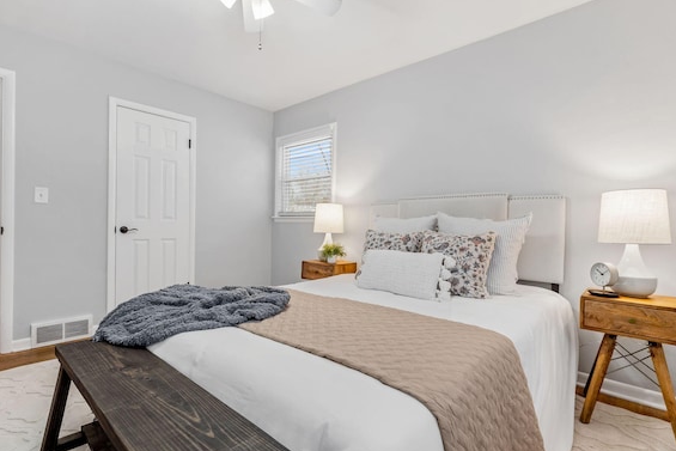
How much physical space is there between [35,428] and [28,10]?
274cm

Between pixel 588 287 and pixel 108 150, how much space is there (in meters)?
3.98

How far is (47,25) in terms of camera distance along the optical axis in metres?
2.70

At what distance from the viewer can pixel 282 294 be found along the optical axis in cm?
177

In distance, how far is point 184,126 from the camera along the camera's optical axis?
3704mm

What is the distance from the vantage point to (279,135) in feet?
14.6

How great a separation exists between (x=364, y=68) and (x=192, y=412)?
3.15m

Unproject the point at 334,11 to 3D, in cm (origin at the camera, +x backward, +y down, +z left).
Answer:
(-205, -124, 2)

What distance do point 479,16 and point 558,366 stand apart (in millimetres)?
2273

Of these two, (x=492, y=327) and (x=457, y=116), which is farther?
(x=457, y=116)

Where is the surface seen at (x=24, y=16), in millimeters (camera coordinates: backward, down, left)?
(-2587, -1520, 2278)

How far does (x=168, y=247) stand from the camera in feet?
11.8

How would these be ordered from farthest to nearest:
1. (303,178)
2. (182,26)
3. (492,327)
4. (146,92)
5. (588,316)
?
(303,178) > (146,92) > (182,26) > (588,316) > (492,327)

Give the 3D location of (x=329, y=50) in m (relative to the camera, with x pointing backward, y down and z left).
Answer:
(-2.95, -1.46, 0.07)

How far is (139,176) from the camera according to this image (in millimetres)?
3395

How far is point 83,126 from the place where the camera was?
10.0 feet

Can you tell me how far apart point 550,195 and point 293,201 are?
2831mm

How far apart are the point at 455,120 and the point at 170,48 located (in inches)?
96.6

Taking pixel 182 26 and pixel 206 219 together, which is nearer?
pixel 182 26

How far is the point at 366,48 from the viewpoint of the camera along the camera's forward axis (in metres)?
2.90

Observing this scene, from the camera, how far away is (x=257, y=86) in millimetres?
3746

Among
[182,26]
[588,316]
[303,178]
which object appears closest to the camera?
[588,316]
